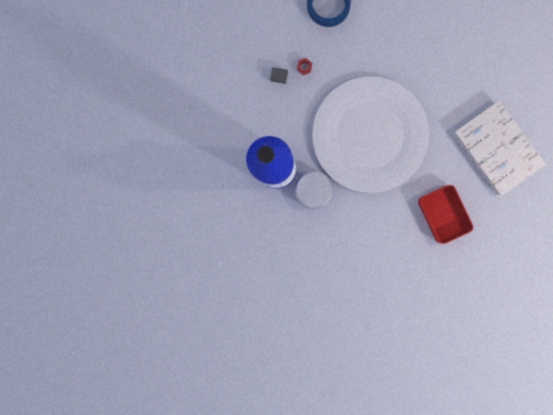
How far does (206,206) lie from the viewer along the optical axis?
4.191 ft

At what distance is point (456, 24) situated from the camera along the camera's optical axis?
124.6cm

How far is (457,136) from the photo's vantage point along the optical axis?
1226 millimetres

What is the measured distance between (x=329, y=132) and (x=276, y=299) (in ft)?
1.322

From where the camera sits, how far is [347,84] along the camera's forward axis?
1.247 m

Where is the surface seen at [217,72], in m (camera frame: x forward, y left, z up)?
(1.282, 0.136, 0.315)

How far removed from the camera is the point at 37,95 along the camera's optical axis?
130.9 cm

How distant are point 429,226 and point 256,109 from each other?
480 mm

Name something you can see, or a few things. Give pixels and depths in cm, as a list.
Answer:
- book (499, 149): 120.6 cm
- bottle (271, 161): 97.4 cm
- tray (445, 214): 123.7 cm
- block (279, 75): 125.0 cm

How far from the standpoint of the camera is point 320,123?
125.0cm

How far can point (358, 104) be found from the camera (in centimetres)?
125.4

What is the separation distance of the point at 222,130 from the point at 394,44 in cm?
44.4

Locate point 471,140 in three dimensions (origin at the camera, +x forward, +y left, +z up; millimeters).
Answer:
(1210, -438, 151)

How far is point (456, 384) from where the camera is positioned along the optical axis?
1.231 m

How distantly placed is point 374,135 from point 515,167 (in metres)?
0.321
